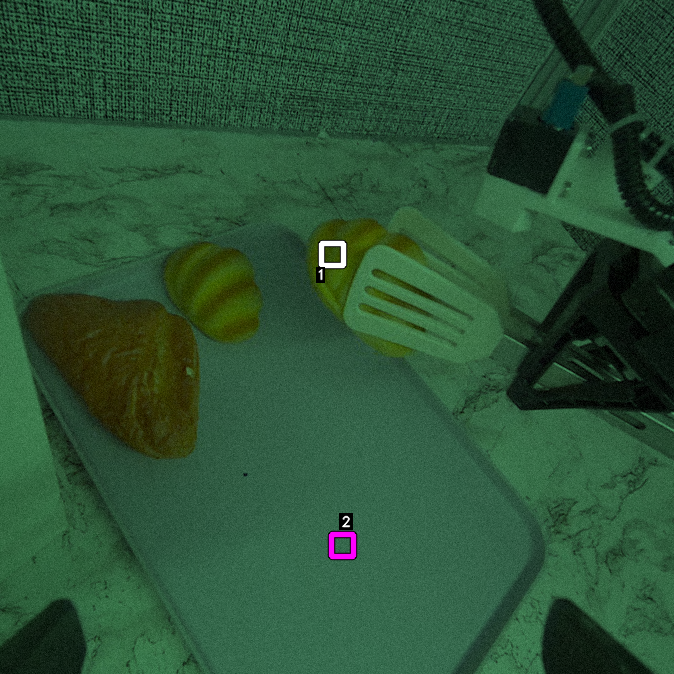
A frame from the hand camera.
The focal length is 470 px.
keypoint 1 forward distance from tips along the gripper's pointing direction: 22 centimetres
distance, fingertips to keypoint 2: 25 centimetres
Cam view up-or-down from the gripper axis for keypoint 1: up
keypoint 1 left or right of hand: right
